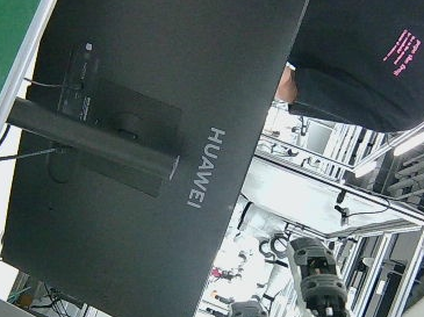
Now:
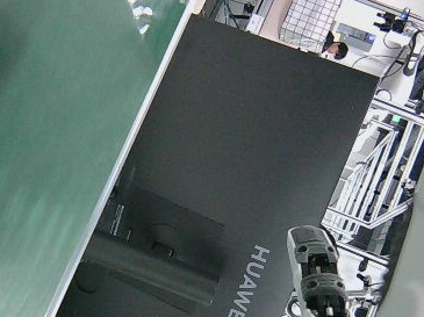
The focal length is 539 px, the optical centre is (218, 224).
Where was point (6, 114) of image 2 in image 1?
out of view
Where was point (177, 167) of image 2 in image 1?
[137, 57]
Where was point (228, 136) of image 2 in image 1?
[183, 24]
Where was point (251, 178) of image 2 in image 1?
[206, 63]
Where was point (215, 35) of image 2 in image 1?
out of view
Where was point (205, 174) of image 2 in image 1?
[163, 62]
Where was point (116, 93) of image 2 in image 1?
out of view
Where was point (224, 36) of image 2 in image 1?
out of view
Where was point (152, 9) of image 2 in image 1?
out of view
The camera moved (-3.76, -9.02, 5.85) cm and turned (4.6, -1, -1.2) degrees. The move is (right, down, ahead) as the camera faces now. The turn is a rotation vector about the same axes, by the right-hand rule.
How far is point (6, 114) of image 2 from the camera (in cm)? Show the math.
In image 1: out of view, so can't triangulate
Estimated depth ≈ 15.1 cm
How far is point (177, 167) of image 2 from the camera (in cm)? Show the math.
In image 1: (137, 57)
Lens distortion: small
Corrected for the turn = (137, 57) rotated by (-4.6, 1, 1.2) degrees = (151, 102)
Disparity in y = 102 − 167 = -65 px
Pixels from centre = 102 − 224 = -122 px
Depth = (focal length × move down − pixels from centre × move ahead) ÷ disparity = (539 × (-9.02) − (-122) × 5.85) ÷ (-65) = (-4861.78 − (-713.7)) ÷ (-65) = -4148.08 ÷ (-65) = 63.8 cm
